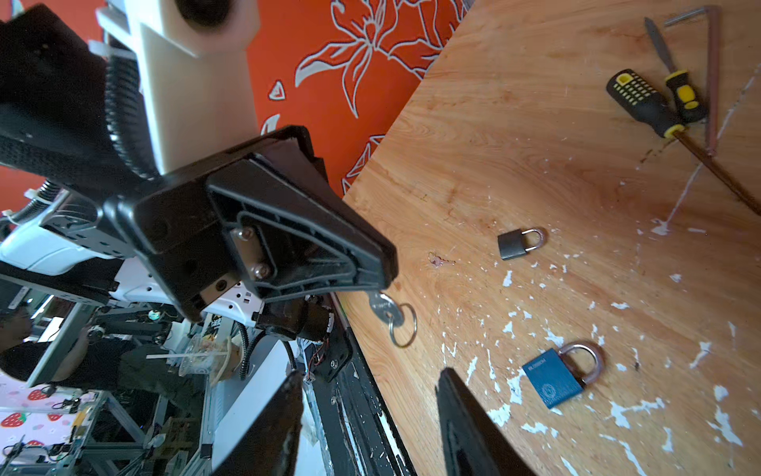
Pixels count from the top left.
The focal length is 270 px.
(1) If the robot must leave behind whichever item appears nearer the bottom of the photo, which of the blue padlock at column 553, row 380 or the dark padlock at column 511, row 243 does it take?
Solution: the dark padlock
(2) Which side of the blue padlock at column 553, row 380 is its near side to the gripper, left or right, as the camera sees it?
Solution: left
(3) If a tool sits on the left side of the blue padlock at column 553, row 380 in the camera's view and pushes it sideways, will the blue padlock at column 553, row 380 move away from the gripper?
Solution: yes
